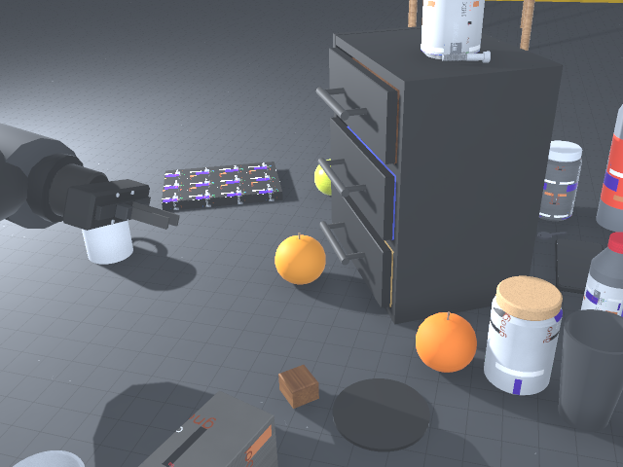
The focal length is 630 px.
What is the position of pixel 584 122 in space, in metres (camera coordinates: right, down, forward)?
(0.637, -0.260, 1.472)

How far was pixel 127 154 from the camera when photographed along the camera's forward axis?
4.504 ft

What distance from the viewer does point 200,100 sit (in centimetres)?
170.8

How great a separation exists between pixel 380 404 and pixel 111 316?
38.5cm

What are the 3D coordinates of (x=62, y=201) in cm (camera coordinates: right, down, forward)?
(-28.5, -3.6, 73.0)

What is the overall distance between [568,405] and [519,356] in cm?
6.7

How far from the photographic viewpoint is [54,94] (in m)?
1.797

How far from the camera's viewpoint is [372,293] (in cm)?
85.0

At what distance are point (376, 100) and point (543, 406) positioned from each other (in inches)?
15.08

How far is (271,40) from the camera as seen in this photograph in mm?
2363

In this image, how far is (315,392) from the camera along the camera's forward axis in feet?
2.268

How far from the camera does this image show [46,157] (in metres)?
0.737

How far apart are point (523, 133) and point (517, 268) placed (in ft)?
0.612

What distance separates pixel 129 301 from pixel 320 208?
0.381 meters

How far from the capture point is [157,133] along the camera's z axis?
148.4cm

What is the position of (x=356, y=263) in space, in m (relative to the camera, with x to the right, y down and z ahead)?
(0.065, 0.042, 0.903)

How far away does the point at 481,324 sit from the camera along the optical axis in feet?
2.650

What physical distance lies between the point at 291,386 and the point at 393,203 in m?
0.244
